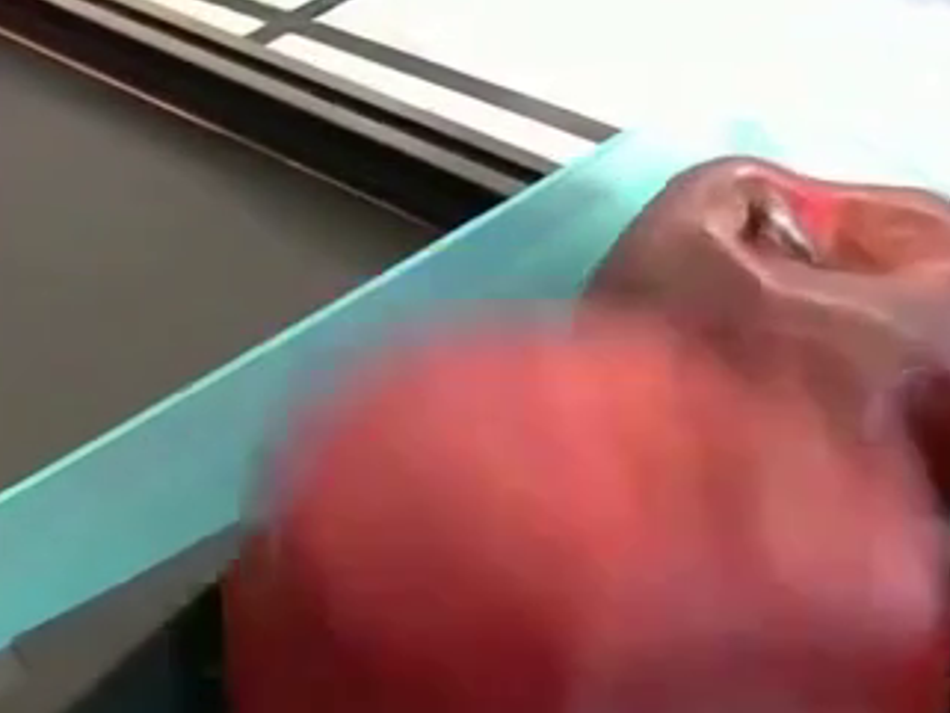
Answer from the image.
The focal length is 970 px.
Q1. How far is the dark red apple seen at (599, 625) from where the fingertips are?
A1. The distance separating the dark red apple seen at (599, 625) from the fingertips is 3.8 centimetres.

